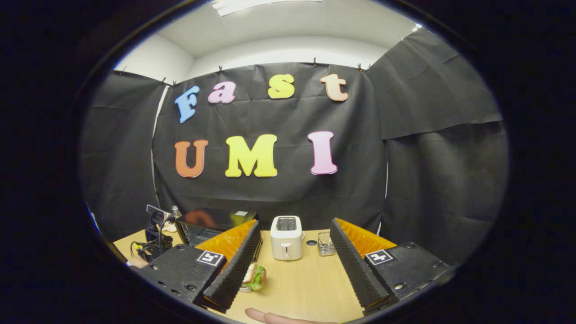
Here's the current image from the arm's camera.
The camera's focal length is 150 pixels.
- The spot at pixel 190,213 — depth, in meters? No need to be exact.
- 0.56 meters from the camera.
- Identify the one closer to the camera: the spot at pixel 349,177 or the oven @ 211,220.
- The oven @ 211,220.
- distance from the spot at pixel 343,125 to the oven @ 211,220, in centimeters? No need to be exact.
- Just about 96 centimeters.
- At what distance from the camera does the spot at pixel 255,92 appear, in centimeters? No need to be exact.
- The spot at pixel 255,92 sits about 91 centimeters away.
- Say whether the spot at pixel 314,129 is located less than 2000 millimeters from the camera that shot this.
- yes
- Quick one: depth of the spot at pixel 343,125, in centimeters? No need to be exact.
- That's 86 centimeters.
